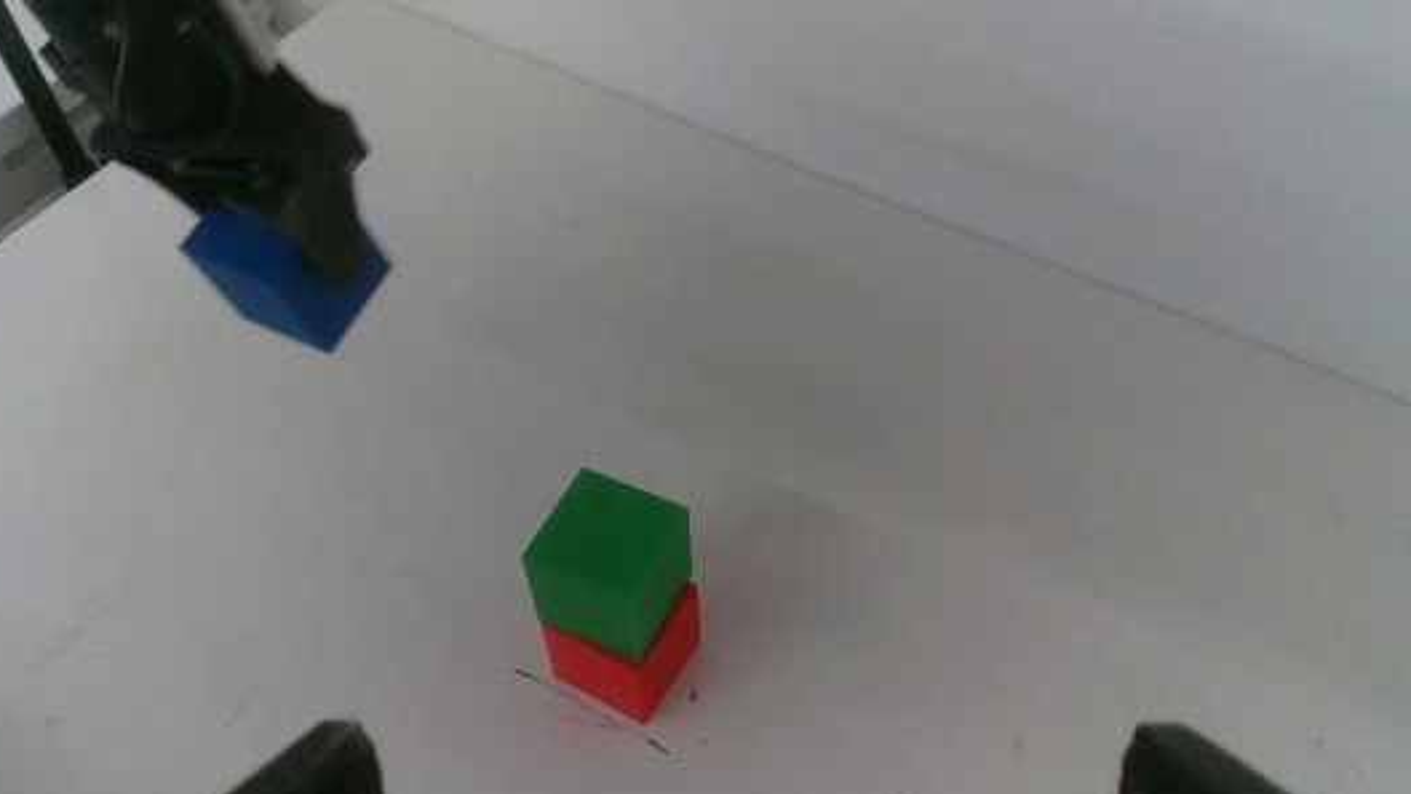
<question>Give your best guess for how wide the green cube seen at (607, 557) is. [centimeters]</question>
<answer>6.2</answer>
